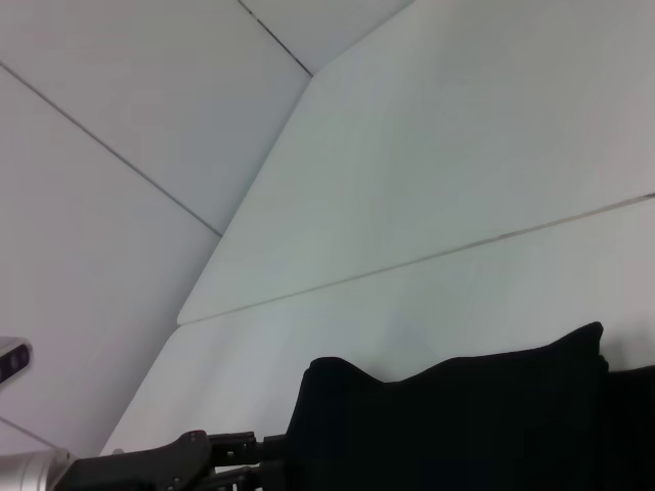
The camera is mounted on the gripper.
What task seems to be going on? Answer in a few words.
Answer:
Handling black fabric
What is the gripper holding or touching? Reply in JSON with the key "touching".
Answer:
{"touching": "black cloth"}
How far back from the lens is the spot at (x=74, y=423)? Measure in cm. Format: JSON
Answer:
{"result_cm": 83.9}
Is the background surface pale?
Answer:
Yes, the background surface is pale.
